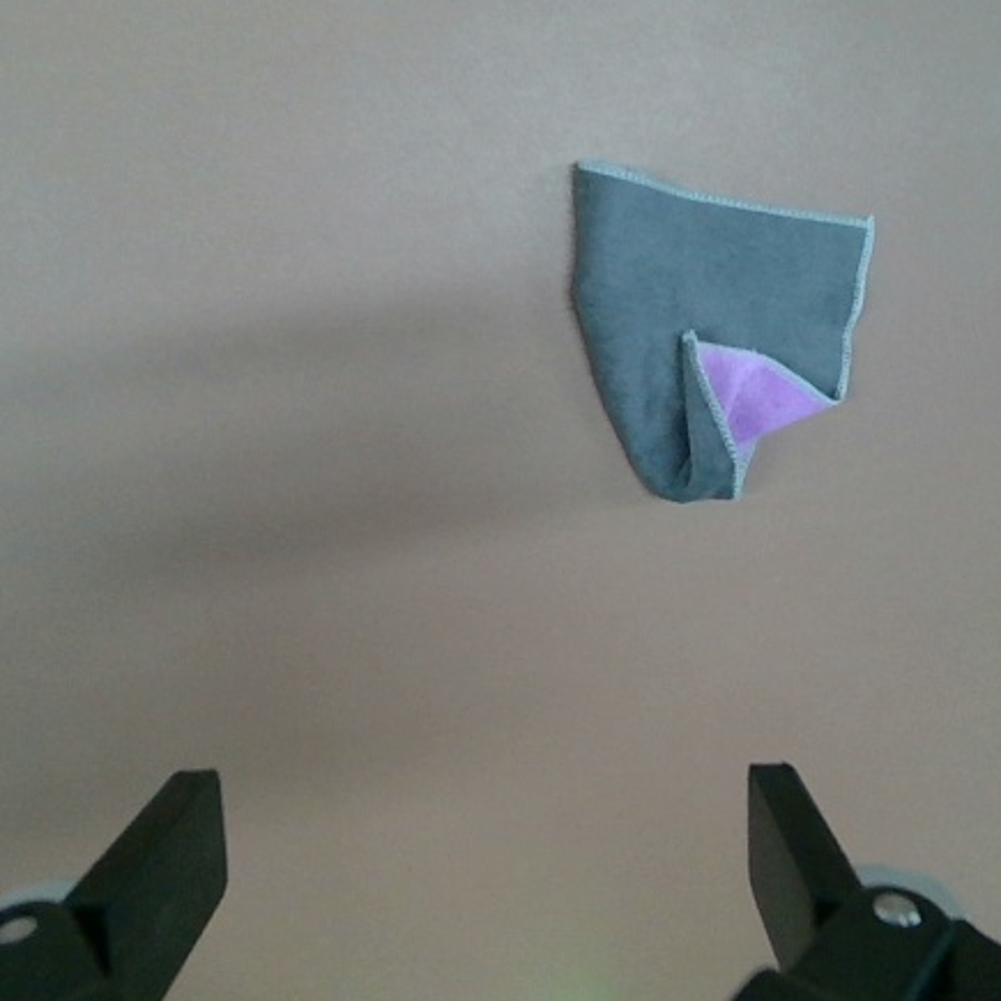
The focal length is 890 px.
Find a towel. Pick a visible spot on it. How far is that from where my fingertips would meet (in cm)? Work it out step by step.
Where the fingertips would meet: at (489, 776), depth ≈ 16.4 cm
Towel: at (705, 311), depth ≈ 52.7 cm
Ahead = object depth - fingertip depth = 52.7 - 16.4 = 36.3 cm
Right of the fingertips ≈ 10.4 cm
Down from the fingertips ≈ -14.3 cm
Total distance = sqrt(ahead^2 + right^2 + down^2) = sqrt(36.3^2 + 10.4^2 + (-14.3)^2) = 40.4 cm
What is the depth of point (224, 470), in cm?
53.8
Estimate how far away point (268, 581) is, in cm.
55.8
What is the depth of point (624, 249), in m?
0.51
